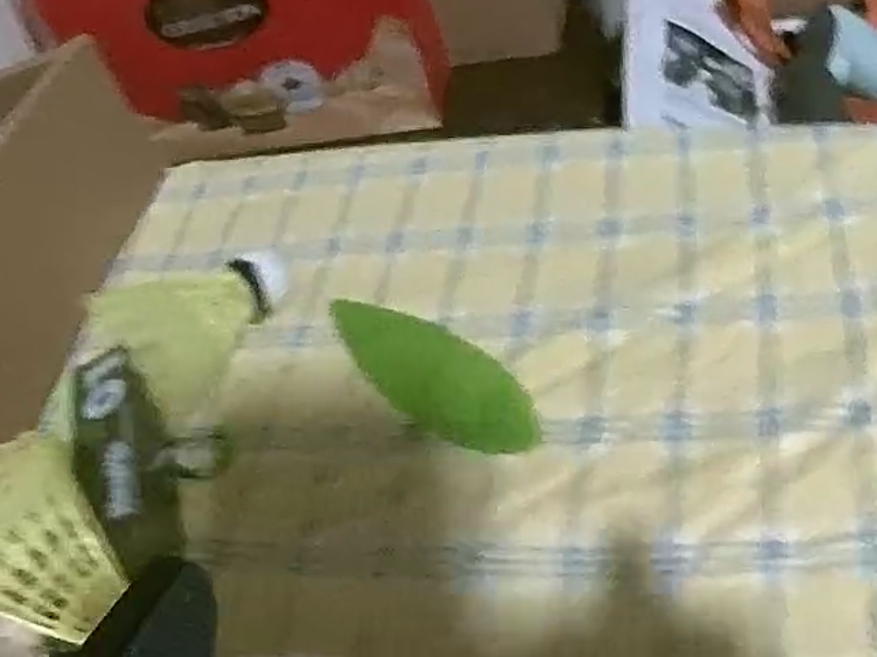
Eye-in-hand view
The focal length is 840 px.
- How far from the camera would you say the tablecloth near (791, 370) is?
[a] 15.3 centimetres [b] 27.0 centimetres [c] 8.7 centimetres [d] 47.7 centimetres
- b
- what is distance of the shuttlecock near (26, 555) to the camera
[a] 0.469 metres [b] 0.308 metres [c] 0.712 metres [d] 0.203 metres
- d
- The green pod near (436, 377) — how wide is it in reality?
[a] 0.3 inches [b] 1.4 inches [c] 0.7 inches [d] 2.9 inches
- b
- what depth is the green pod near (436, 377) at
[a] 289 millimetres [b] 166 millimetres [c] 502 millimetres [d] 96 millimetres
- a
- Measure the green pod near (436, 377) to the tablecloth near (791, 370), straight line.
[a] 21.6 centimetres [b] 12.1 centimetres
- b
